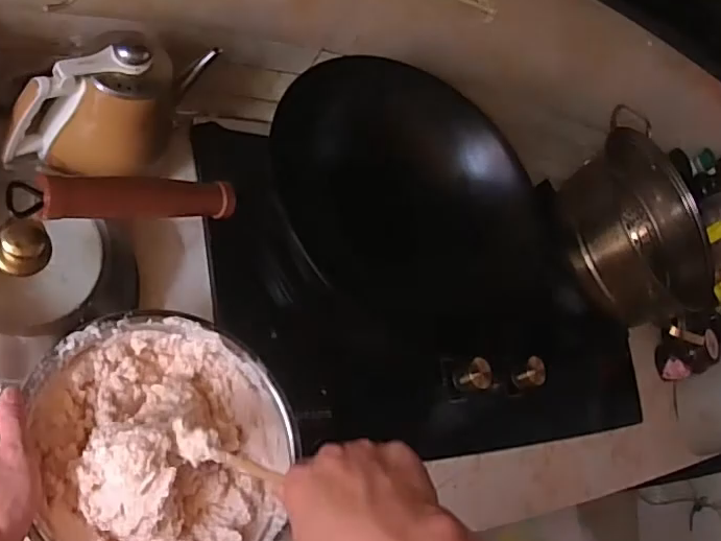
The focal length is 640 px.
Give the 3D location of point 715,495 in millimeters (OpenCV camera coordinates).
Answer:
(792, 424, 1146)

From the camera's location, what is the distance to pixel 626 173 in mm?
740

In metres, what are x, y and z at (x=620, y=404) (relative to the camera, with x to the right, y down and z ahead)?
(0.436, 0.198, 0.968)

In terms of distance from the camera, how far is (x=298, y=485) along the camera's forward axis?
1.188 feet

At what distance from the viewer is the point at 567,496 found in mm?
772

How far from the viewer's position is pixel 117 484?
0.421 meters

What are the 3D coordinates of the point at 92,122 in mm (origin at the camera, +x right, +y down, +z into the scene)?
(-242, -142, 550)

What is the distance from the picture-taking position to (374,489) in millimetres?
344

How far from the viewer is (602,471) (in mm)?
799

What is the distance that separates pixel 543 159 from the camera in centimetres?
91.4

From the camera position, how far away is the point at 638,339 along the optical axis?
878mm

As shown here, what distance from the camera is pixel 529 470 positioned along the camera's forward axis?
749 mm
